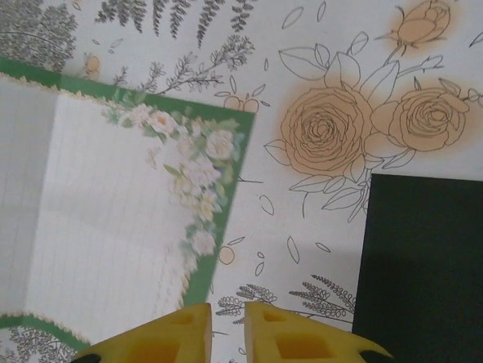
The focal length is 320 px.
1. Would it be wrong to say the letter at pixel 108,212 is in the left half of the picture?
no
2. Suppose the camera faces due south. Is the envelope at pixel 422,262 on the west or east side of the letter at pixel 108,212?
west
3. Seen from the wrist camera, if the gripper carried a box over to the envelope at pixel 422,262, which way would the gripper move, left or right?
right
